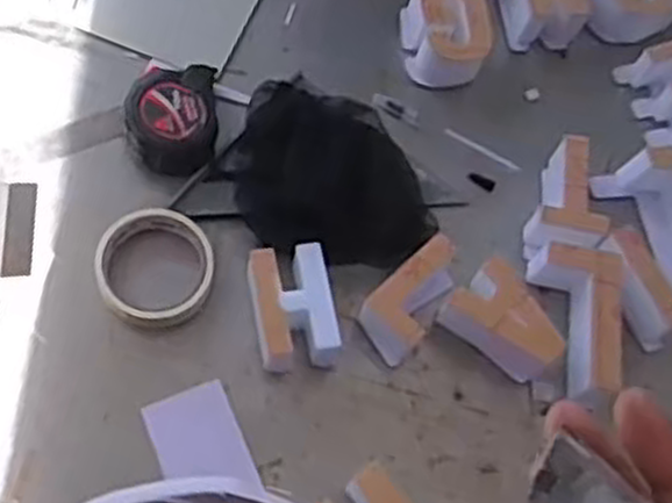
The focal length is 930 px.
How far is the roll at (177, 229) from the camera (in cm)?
72.2
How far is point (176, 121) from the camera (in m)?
0.76
